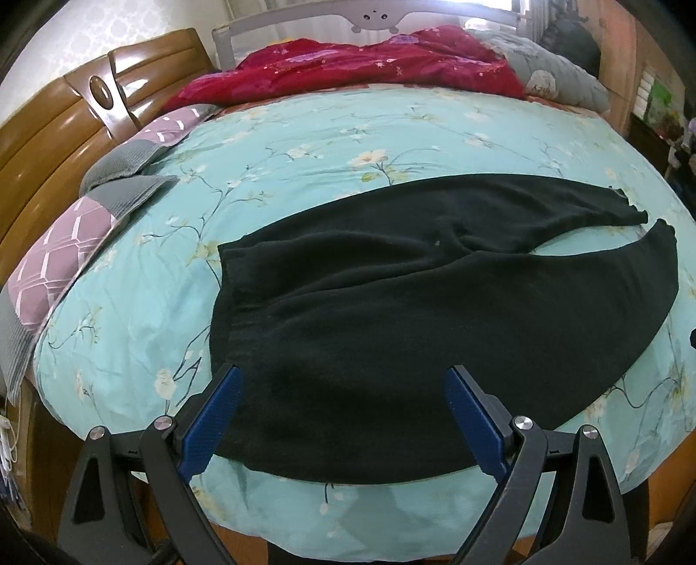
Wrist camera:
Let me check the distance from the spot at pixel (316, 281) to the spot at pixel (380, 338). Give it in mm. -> 79 mm
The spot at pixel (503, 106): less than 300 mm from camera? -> No.
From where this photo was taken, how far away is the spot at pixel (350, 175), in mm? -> Roughly 365 mm from the viewpoint.
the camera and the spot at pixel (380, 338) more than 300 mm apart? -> No.
